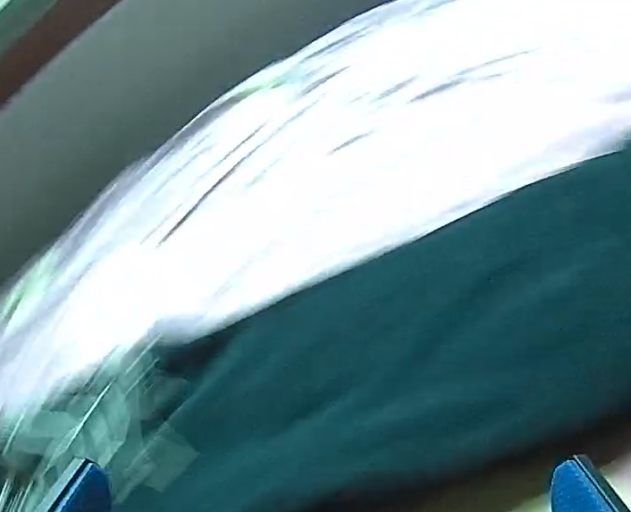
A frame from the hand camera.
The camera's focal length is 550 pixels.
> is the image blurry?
Yes, motion blur.
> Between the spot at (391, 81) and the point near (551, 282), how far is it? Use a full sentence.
The 3D distance between the point near (551, 282) and the spot at (391, 81) comes to 0.315 m.
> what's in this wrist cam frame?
A motion-blurred close-up of dark teal fabric next to a bright white area with dark and greenish streaks, with two blue gripper tips at the bottom edge.
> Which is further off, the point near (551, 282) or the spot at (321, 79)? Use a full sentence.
Between the point near (551, 282) and the spot at (321, 79), the one lying at greater depth is the spot at (321, 79).
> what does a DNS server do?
It translates domain names into IP addresses.
